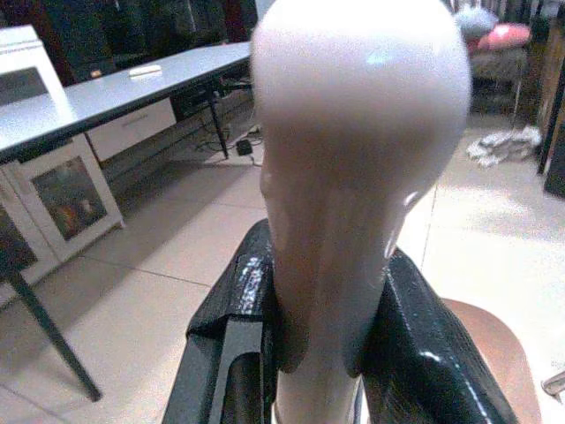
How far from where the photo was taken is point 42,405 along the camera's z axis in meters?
0.879

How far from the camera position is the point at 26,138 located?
26.99 inches

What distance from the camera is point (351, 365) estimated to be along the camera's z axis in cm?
7.1

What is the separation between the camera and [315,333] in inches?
2.49

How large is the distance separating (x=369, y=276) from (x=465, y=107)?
0.034 meters

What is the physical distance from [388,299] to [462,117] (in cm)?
3.5

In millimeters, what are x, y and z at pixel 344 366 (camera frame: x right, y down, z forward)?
(11, 30, 71)

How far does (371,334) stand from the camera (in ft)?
0.225

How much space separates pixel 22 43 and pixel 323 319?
151.1 centimetres

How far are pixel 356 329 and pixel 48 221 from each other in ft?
4.884

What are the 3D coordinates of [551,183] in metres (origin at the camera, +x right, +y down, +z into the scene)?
(0.940, -0.105, 1.280)

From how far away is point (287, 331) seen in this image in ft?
0.217

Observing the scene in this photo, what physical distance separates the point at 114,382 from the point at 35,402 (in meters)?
0.192

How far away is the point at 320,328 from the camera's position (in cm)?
6.2

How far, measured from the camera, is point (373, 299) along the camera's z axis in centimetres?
6.1

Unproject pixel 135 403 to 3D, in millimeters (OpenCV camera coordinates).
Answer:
(-357, 450, 852)

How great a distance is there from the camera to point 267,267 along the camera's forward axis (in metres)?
0.068

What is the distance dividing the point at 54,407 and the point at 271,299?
108.1 centimetres
